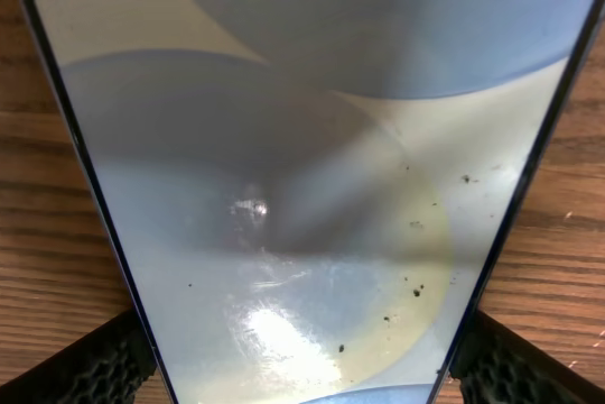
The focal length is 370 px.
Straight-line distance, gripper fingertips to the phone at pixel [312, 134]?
2.2 in
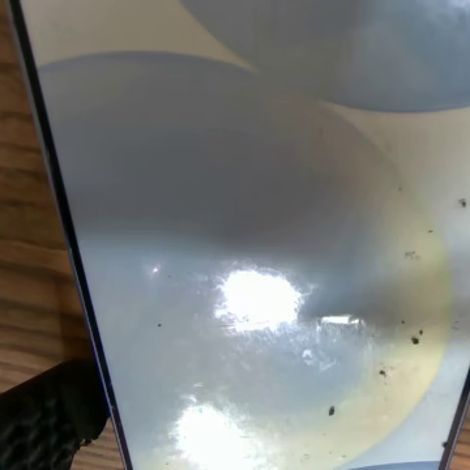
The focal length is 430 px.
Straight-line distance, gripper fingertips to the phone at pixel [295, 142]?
2.2 in
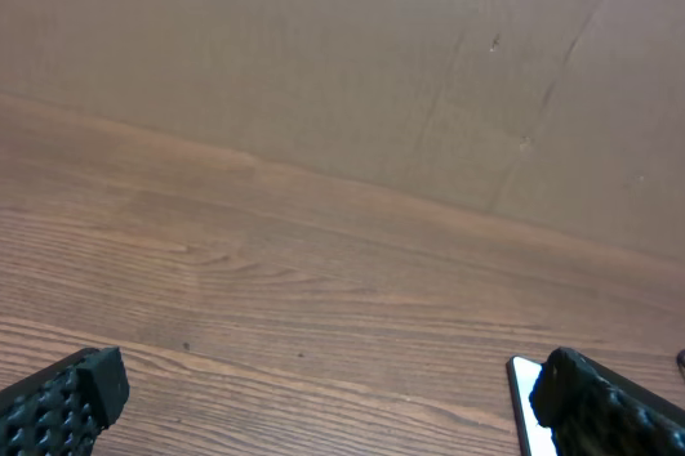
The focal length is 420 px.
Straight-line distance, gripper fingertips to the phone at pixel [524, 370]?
12.7 in
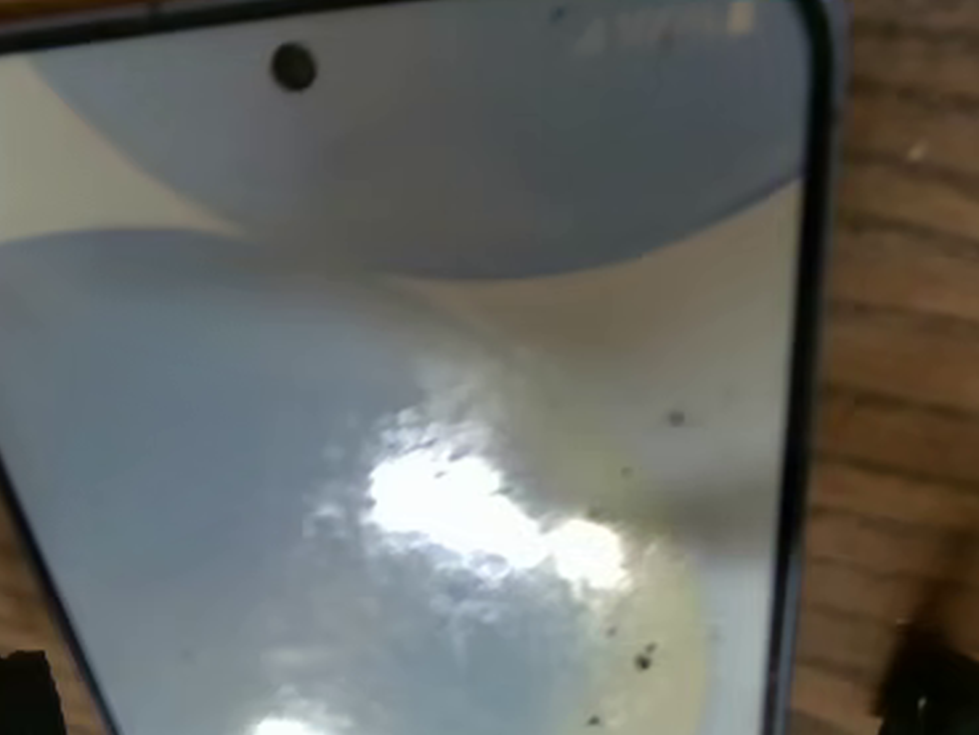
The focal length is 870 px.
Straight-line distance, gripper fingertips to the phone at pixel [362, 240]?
2.0 in
